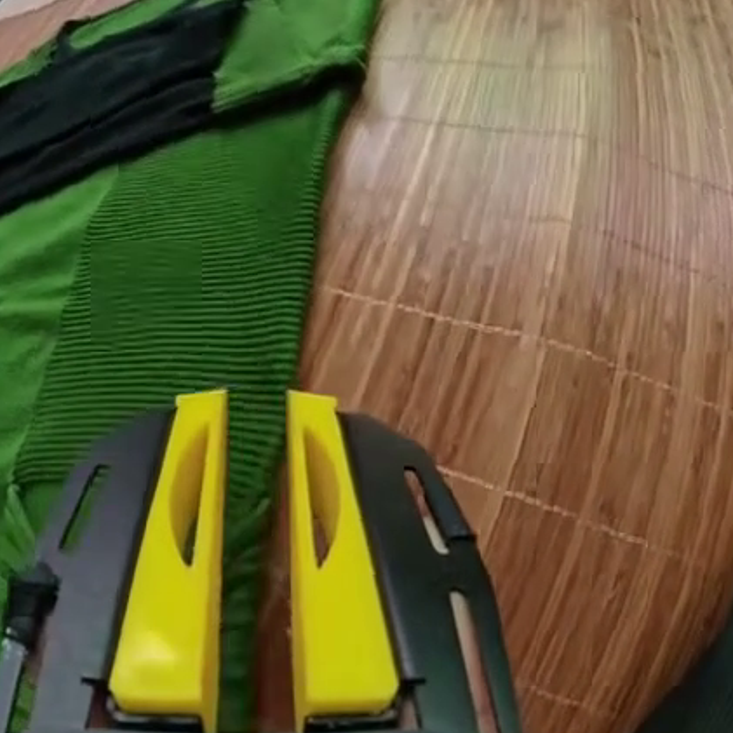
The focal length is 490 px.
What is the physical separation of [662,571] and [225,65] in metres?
0.40

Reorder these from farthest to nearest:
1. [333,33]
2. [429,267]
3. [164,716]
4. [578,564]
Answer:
1. [333,33]
2. [429,267]
3. [578,564]
4. [164,716]

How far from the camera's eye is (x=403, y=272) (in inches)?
9.21

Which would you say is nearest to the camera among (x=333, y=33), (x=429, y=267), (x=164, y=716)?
(x=164, y=716)

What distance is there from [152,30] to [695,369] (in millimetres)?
492

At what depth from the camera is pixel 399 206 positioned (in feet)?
0.82

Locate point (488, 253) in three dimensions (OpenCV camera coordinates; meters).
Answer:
(0.059, -0.054, 0.230)

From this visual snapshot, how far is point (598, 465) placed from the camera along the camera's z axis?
0.19 metres

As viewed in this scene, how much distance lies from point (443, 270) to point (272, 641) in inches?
7.12

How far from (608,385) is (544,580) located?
8.3 centimetres

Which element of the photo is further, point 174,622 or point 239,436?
point 239,436

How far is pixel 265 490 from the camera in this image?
197mm

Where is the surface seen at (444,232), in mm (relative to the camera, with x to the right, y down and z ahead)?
(40, -66, 239)

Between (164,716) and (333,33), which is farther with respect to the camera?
(333,33)

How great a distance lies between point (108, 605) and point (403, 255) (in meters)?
0.21

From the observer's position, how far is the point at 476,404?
20.4 centimetres

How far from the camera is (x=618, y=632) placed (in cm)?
16.1

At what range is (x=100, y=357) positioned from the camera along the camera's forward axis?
0.805ft

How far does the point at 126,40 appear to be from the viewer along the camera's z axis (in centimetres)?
38.0

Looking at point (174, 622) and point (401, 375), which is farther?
point (401, 375)

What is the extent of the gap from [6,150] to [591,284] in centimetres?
49.3

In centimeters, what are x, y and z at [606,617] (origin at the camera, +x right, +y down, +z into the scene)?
(9.7, 9.1, 16.4)

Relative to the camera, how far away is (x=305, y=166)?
263mm
